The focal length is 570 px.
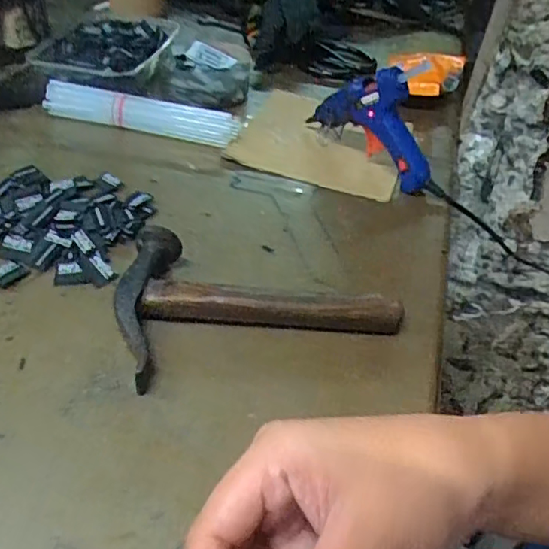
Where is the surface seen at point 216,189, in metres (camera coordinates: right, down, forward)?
(-0.050, -0.073, 0.496)

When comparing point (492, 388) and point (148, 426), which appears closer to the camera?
point (148, 426)

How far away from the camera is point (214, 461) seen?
0.997ft

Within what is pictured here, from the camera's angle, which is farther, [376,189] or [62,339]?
[376,189]

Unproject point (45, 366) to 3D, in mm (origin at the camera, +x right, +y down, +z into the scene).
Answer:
(-138, 55, 344)

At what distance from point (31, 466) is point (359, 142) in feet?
1.379

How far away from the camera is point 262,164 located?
0.537 metres

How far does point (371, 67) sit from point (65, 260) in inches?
20.01

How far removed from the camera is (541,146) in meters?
0.499

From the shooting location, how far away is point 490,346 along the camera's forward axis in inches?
25.81

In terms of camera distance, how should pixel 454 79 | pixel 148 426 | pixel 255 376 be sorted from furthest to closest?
pixel 454 79 > pixel 255 376 > pixel 148 426

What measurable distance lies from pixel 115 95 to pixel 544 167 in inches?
16.01

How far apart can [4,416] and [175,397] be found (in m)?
0.093

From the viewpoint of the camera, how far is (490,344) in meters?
0.654

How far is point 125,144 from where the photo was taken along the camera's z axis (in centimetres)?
56.0

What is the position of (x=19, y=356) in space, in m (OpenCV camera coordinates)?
(-0.154, 0.049, 0.346)

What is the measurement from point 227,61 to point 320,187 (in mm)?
235

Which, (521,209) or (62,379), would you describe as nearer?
(62,379)

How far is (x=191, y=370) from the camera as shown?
0.350 meters

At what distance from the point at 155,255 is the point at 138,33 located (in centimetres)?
41.9

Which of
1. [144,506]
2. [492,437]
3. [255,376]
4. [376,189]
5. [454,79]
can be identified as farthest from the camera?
[454,79]

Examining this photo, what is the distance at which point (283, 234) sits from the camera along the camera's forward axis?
0.463 meters

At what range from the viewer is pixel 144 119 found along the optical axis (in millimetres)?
557
